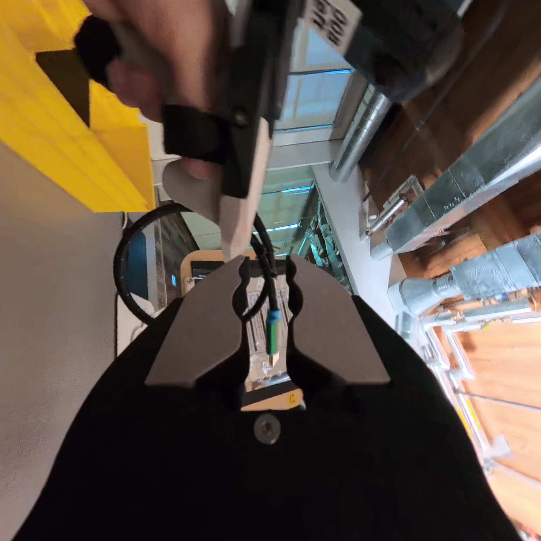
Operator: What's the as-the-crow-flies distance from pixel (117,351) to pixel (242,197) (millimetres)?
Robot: around 417 mm
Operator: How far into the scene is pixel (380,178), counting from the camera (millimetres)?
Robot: around 2937 mm
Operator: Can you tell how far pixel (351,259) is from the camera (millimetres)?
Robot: around 3113 mm
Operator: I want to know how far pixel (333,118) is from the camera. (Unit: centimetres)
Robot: around 335.8 cm
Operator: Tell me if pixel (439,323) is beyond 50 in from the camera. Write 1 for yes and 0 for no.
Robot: 1
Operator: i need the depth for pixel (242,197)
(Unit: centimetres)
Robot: around 12.4 cm
